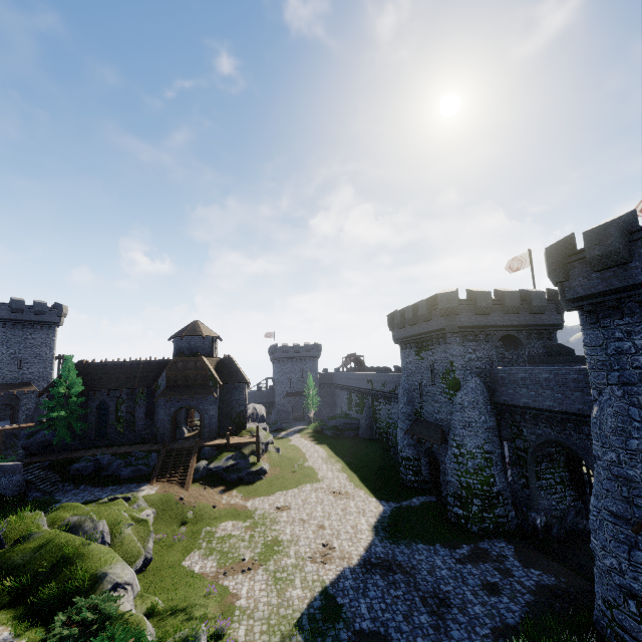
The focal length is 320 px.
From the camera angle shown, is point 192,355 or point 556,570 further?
point 192,355

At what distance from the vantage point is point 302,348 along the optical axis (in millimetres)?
73438

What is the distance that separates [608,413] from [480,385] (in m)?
10.8

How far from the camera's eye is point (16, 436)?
43375 millimetres

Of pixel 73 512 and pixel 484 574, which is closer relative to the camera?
pixel 484 574

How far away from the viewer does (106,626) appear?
11031mm

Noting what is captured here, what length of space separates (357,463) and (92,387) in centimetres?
3123

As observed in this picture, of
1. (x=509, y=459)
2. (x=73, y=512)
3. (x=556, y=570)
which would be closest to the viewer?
(x=556, y=570)

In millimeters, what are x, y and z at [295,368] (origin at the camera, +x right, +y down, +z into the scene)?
(-5822, 10845, 73062)

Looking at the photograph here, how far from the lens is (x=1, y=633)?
11.0 metres

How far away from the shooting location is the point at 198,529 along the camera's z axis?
76.1 feet

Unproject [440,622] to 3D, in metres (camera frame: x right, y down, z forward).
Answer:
(5.40, 13.59, 14.47)

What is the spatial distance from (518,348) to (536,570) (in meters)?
15.4

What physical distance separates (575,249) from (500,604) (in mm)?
17396

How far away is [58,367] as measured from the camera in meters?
53.3

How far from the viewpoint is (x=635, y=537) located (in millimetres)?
12570

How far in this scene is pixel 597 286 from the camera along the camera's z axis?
14.0 m

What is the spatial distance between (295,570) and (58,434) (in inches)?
1114

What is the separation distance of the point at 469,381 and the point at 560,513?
10.2 meters

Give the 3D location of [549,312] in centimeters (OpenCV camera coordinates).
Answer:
(1898, -71, 2670)

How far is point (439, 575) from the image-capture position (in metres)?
17.7

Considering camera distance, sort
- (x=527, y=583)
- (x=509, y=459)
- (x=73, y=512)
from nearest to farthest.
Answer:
1. (x=527, y=583)
2. (x=73, y=512)
3. (x=509, y=459)

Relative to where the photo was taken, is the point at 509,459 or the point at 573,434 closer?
the point at 573,434
